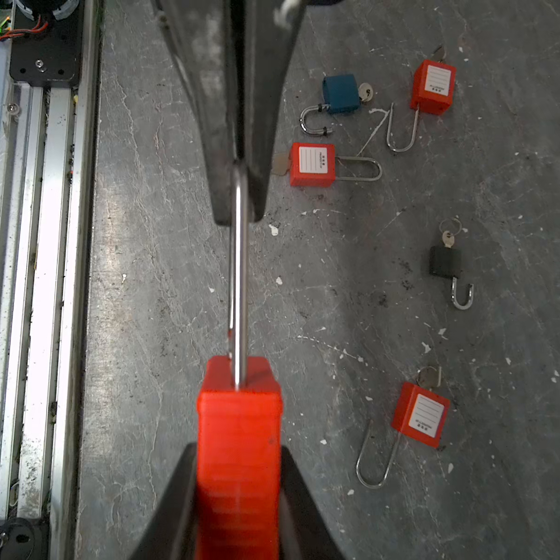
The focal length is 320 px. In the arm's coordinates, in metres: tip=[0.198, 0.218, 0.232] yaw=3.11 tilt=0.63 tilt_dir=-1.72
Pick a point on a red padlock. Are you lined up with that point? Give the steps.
Red padlock: pixel (239, 412)
Spot straight below the gripper: (233, 460)
Gap right in the picture ≈ -0.001 m
Gap up in the picture ≈ 0.018 m
Picture right, in the arm's axes = (cos(yaw), sin(yaw)) = (cos(3.11), sin(3.11)) = (-1.000, 0.032)
Picture up, in the arm's axes = (-sin(yaw), cos(yaw)) = (-0.032, -1.000)
Move = gap right × picture right + gap up × picture up = -0.001 × (-1.000, 0.032) + 0.018 × (-0.032, -1.000) = (0.000, -0.018) m
New position = tip + move = (0.198, 0.218) + (0.000, -0.018) = (0.198, 0.200) m
Distance to move = √(0.000² + (-0.018)²) = 0.018 m
Lined up (within 0.02 m)? 0.018 < 0.02, so yes
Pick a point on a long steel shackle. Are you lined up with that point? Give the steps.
Long steel shackle: pixel (238, 290)
Spot straight below the gripper: (233, 460)
Gap right in the picture ≈ 0.000 m
Gap up in the picture ≈ 0.046 m
Picture right, in the arm's axes = (cos(yaw), sin(yaw)) = (cos(3.11), sin(3.11)) = (-1.000, 0.032)
Picture up, in the arm's axes = (-sin(yaw), cos(yaw)) = (-0.032, -1.000)
Move = gap right × picture right + gap up × picture up = 0.000 × (-1.000, 0.032) + 0.046 × (-0.032, -1.000) = (-0.001, -0.046) m
New position = tip + move = (0.198, 0.218) + (-0.001, -0.046) = (0.197, 0.172) m
Distance to move = √((-0.001)² + (-0.046)²) = 0.046 m
Lined up (within 0.02 m)? 0.046 ≥ 0.02, so no
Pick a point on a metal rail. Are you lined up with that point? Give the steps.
Metal rail: pixel (40, 290)
Spot straight below the gripper: (233, 460)
Gap right in the picture ≈ -0.176 m
Gap up in the picture ≈ 0.077 m
Picture right, in the arm's axes = (cos(yaw), sin(yaw)) = (cos(3.11), sin(3.11)) = (-1.000, 0.032)
Picture up, in the arm's axes = (-sin(yaw), cos(yaw)) = (-0.032, -1.000)
Move = gap right × picture right + gap up × picture up = -0.176 × (-1.000, 0.032) + 0.077 × (-0.032, -1.000) = (0.174, -0.083) m
New position = tip + move = (0.198, 0.218) + (0.174, -0.083) = (0.372, 0.135) m
Distance to move = √(0.174² + (-0.083)²) = 0.193 m
Lined up (within 0.02 m)? 0.193 ≥ 0.02, so no
